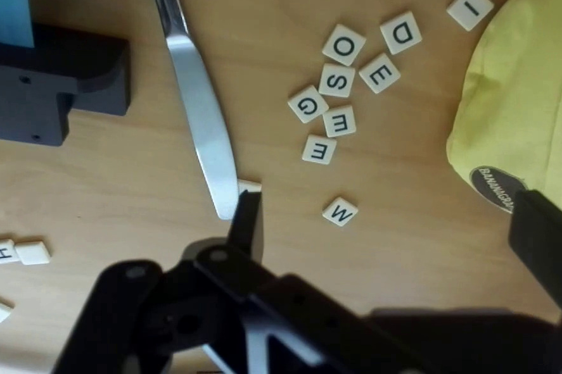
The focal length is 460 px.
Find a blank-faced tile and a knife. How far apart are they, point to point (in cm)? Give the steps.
Blank-faced tile: pixel (32, 253), depth ≈ 33.4 cm
Knife: pixel (201, 108), depth ≈ 27.3 cm
Offset in the image plane ≈ 16.7 cm
Depth offset = 33.4 - 27.3 = 6.1 cm
Distance = sqrt(offset in the image plane^2 + depth offset^2) = sqrt(16.7^2 + 6.1^2) = 17.8 cm
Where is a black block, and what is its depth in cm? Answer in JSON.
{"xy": [14, 102], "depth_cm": 21.8}
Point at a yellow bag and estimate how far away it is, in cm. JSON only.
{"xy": [509, 82], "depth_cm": 24.8}
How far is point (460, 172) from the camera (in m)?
0.288
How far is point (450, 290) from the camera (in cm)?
38.5
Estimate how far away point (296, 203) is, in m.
0.323
